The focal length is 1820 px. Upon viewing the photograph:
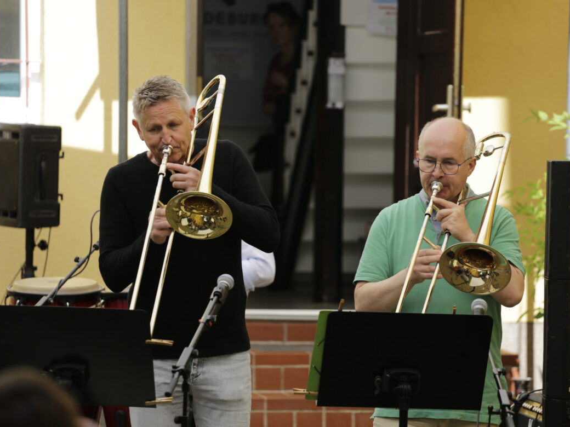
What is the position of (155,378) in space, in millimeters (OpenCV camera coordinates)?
(-404, 517, 5687)

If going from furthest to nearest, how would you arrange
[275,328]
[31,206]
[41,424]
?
[275,328] → [31,206] → [41,424]

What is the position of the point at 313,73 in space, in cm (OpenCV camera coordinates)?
(25, -126, 1623)

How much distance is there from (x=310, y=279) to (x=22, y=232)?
18.4ft

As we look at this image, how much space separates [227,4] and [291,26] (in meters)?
2.50

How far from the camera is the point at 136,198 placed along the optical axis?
19.2 ft

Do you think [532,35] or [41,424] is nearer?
[41,424]

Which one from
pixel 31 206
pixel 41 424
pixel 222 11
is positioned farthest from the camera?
pixel 222 11

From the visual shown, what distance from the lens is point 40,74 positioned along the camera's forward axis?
10.9m

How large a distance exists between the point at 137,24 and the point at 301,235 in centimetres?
509

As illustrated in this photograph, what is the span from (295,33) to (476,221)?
1110 centimetres

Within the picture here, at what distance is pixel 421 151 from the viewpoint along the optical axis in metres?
5.83

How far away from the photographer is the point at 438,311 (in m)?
5.64

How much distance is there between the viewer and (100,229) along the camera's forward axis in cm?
590

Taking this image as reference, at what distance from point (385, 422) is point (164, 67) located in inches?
223

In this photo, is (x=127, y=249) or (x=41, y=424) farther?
(x=127, y=249)

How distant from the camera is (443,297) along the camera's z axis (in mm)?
5660

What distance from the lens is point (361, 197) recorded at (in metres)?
15.4

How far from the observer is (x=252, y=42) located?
19191mm

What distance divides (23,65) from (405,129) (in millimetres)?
2623

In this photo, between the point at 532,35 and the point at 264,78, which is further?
the point at 264,78

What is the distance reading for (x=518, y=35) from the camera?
37.8 ft

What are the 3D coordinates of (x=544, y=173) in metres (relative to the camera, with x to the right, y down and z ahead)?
(1.62, -0.25, 11.33)
